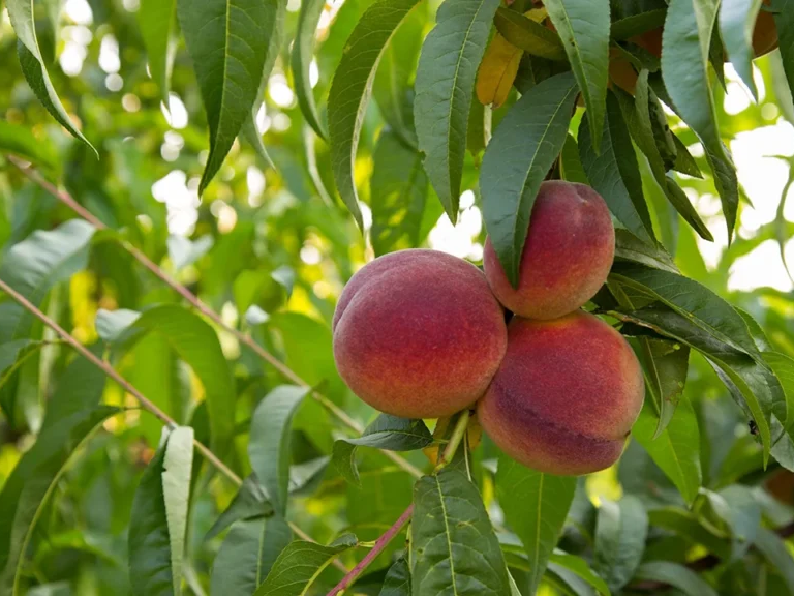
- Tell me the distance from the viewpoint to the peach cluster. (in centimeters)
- About 56.1 cm.
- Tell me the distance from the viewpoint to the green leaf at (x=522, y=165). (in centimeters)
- About 53.0 cm.
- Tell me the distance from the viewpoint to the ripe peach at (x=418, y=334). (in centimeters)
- About 54.6 cm.
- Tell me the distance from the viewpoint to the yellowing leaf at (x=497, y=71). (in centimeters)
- About 62.4 cm.
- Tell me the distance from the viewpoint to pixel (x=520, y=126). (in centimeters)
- About 54.4 cm.
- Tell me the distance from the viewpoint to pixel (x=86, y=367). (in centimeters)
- About 79.6 cm.
